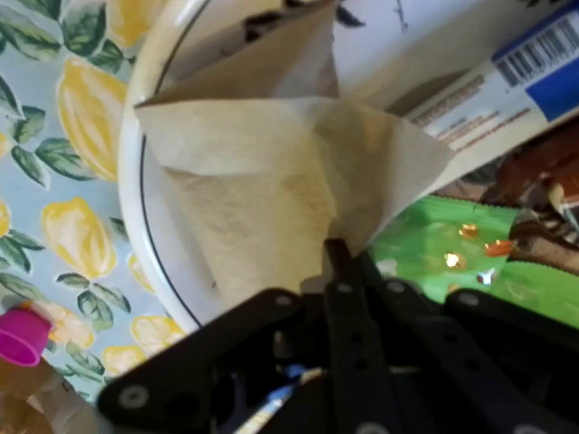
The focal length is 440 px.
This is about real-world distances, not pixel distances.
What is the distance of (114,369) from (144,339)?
3.51 inches

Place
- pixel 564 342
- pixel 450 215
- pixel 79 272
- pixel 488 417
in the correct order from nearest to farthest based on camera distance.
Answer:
pixel 488 417 → pixel 564 342 → pixel 450 215 → pixel 79 272

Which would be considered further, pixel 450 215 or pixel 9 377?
pixel 9 377

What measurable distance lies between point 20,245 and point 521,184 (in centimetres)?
36.9

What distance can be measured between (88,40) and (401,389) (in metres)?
0.230

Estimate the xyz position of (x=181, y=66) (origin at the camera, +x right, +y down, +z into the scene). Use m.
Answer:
(-0.040, -0.055, 0.160)

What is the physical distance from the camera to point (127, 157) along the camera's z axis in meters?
0.185

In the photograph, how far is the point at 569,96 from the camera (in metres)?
0.171

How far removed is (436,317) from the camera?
10.7 cm

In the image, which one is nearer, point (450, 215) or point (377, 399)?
point (377, 399)

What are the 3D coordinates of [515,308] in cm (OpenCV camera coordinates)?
(5.9, 2.4, 11.9)

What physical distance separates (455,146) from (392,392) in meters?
0.131

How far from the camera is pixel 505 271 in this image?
0.765 ft

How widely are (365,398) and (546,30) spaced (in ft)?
0.497

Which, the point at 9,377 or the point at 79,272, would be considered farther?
the point at 9,377

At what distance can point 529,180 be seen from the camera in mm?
193

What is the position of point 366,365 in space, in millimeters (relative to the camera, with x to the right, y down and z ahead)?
(15, 30, 89)

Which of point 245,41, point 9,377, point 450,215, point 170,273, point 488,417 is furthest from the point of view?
point 9,377

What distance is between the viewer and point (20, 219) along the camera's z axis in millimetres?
341

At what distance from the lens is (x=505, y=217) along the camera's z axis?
0.685ft

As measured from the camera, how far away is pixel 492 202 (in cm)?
20.7

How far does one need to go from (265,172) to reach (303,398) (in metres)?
0.099

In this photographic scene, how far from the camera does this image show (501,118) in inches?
7.00
